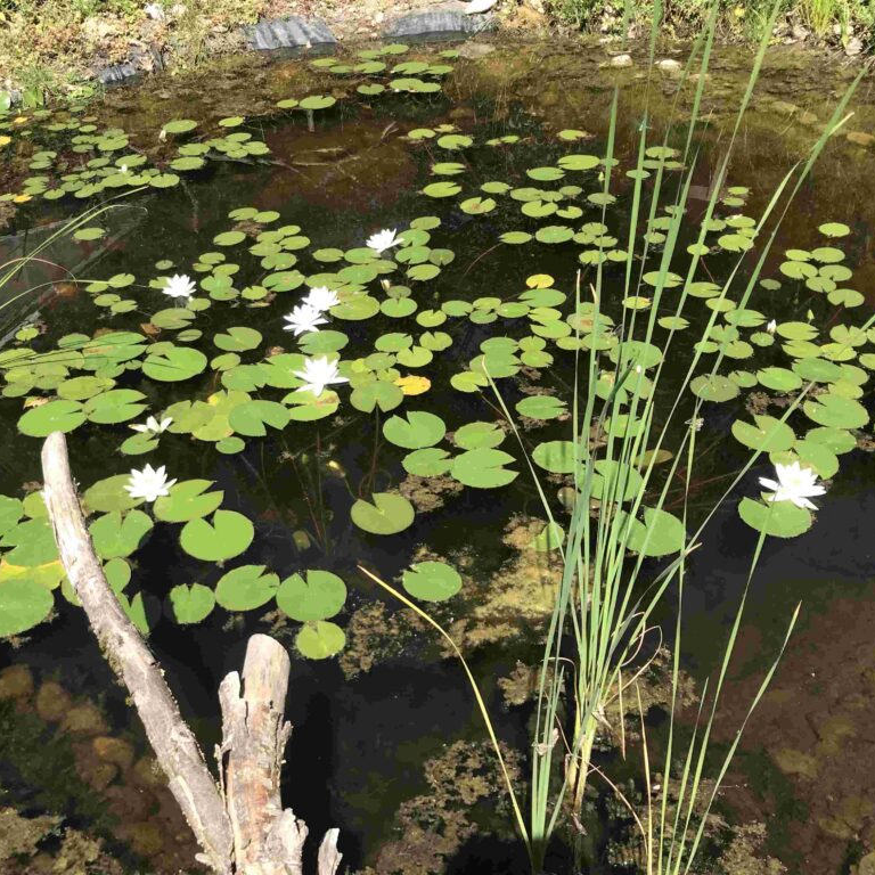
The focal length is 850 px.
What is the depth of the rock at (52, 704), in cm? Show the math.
Opposite edges: (52, 681), (52, 721)
Real span ≈ 8.6 cm
Span in the image = 721 − 681 = 40 px
Distance from the camera = focal length × real span / span in the image = 850 × 8.6 / 40 = 182.8 cm
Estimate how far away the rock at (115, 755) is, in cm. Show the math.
Opposite edges: (92, 741), (133, 759)
Real span ≈ 9.1 cm
Span in the image = √((133 − 92)² + (759 − 741)²) = 45 px
Distance from the camera = focal length × real span / span in the image = 850 × 9.1 / 45 = 171.9 cm
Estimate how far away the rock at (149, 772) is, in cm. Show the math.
Opposite edges: (134, 771), (162, 772)
Real span ≈ 5.7 cm
Span in the image = √((162 − 134)² + (772 − 771)²) = 28 px
Distance from the camera = focal length × real span / span in the image = 850 × 5.7 / 28 = 173.0 cm
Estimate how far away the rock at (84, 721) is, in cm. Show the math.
Opposite edges: (61, 722), (106, 722)
Real span ≈ 9.4 cm
Span in the image = 106 − 61 = 45 px
Distance from the camera = focal length × real span / span in the image = 850 × 9.4 / 45 = 177.6 cm
